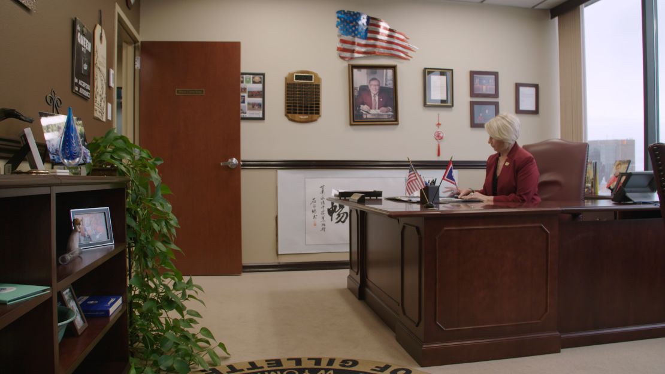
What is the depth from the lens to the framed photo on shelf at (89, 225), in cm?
170.3
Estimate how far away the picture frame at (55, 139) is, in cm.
170.4
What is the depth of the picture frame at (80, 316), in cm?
147.4
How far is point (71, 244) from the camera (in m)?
1.522
